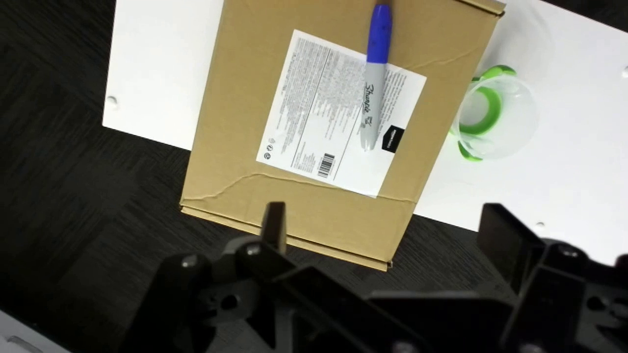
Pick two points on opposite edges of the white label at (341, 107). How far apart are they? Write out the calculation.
Actual size ≈ 13.7 cm
Edges: (318, 180), (360, 53)
Size in the image = √((360 - 318)² + (180 - 53)²) = 134 px
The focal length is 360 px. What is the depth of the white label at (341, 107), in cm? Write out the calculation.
Depth = focal length · actual size / size in the image = 360 · 13.7 / 134 = 36.8 cm
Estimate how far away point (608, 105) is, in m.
0.454
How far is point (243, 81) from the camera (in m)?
0.356
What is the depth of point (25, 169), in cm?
114.4
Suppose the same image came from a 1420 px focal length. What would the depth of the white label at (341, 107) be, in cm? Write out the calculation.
Depth = focal length · actual size / size in the image = 1420 · 13.7 / 134 = 145.2 cm
